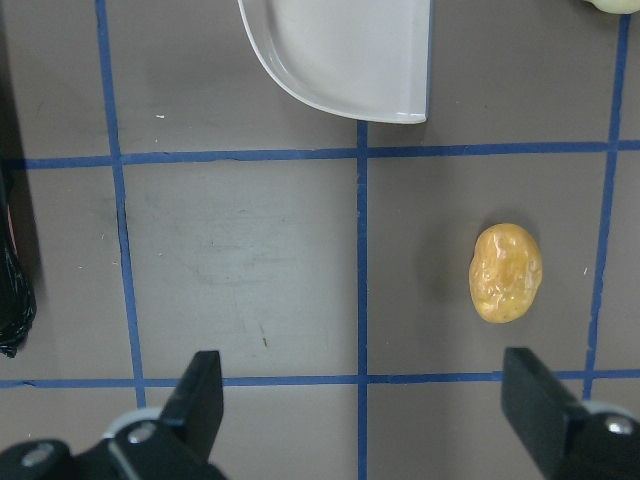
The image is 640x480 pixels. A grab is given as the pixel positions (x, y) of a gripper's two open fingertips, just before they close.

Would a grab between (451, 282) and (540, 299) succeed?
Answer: Yes

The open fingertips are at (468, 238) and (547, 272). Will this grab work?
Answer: Yes

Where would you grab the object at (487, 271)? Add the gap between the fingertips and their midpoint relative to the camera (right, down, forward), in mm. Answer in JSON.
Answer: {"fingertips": [[460, 267], [543, 275]], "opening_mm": 80, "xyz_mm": [167, 31, 448]}

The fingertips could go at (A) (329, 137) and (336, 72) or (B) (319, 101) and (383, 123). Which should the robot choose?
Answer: A

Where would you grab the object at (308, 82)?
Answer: [[300, 119], [349, 40]]

